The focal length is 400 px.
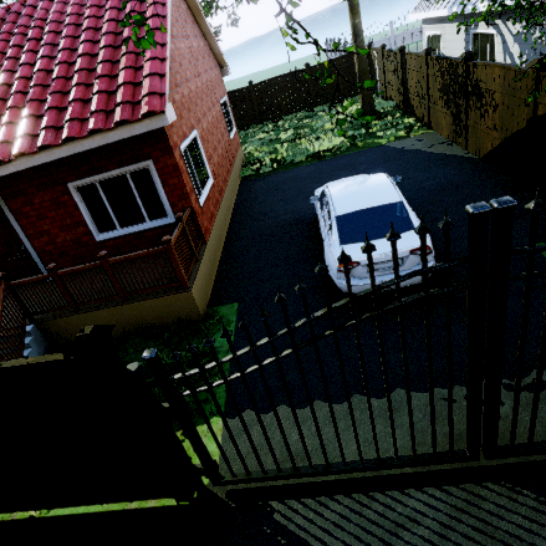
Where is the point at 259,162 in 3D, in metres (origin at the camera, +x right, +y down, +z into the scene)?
(-0.65, -4.70, 17.20)

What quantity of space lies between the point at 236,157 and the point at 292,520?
1387 cm

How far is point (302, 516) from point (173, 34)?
35.4 ft

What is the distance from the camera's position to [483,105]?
1062 centimetres

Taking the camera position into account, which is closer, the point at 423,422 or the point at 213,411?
the point at 423,422

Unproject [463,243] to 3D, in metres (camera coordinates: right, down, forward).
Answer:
(3.60, -0.56, 7.94)

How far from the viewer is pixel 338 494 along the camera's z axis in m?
4.39

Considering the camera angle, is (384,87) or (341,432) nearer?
(341,432)

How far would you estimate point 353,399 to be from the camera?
5392 mm

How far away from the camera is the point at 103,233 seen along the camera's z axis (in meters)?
9.03

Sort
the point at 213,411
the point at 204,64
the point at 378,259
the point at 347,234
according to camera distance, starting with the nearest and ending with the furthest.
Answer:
the point at 213,411 → the point at 378,259 → the point at 347,234 → the point at 204,64

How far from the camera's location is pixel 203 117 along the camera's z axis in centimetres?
1148

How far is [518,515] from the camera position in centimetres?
388

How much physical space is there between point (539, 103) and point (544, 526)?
7.67 meters

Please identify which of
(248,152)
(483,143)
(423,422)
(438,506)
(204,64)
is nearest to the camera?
(438,506)

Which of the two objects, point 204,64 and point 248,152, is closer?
point 204,64

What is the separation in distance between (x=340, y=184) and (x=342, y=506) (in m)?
5.85

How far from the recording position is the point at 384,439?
4821 mm

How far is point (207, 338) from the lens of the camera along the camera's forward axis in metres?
3.57

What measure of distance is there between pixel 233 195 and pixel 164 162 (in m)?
5.36

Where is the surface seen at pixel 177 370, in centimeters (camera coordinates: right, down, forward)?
(-168, 168, 672)

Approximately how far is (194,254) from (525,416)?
6.15 m

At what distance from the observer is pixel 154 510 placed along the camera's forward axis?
4.67 metres
